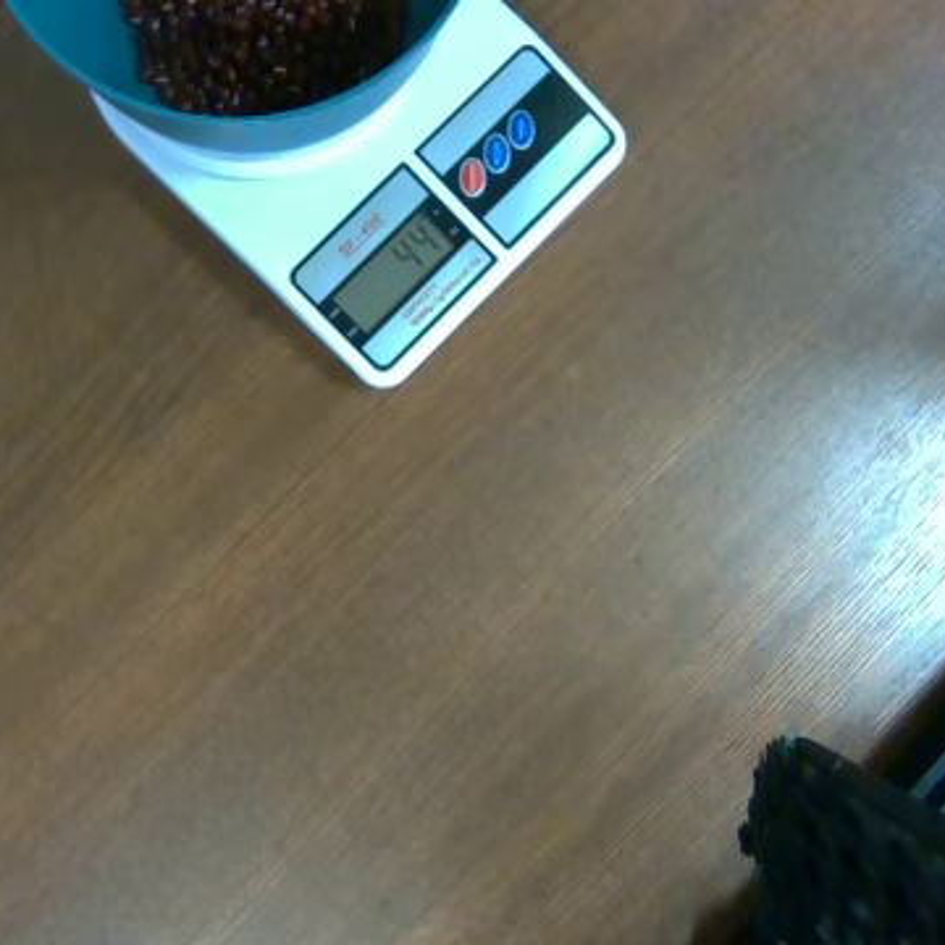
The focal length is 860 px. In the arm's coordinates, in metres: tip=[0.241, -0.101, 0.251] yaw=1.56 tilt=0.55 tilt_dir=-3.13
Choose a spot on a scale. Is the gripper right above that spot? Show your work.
Scale: pixel (423, 242)
Going straight down, the gripper lands at: (375, 615)
Offset right in the picture: about 0.017 m
Offset up in the picture: about 0.152 m
Picture right, in the arm's axes = (cos(yaw), sin(yaw)) = (cos(1.56), sin(1.56)) = (0.011, 1.000)
Picture up, in the arm's axes = (-sin(yaw), cos(yaw)) = (-1.000, 0.011)
Move = offset right * picture right + offset up * picture up = 0.017 * (0.011, 1.000) + 0.152 * (-1.000, 0.011) = (-0.152, 0.019) m
New position = tip + move = (0.241, -0.101) + (-0.152, 0.019) = (0.089, -0.082) m
Length of the move = sqrt((-0.152)^2 + 0.019^2) = 0.153 m
Lined up (within 0.02 m)? 0.153 >= 0.02, so no
